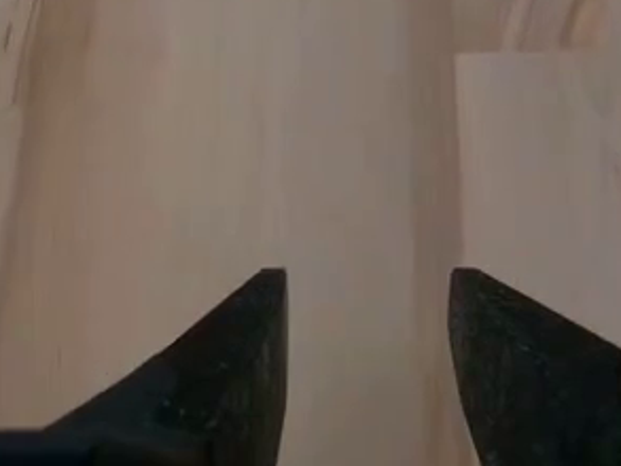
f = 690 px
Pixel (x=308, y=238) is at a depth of 20.2 centimeters.
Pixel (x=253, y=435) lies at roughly 7.9 centimeters from the camera.
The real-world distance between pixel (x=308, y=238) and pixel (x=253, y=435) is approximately 12.5 centimeters.
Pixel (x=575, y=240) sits 19.3 centimeters from the camera.
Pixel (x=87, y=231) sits 21.0 centimeters from the camera.
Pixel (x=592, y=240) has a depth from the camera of 19.2 centimeters.
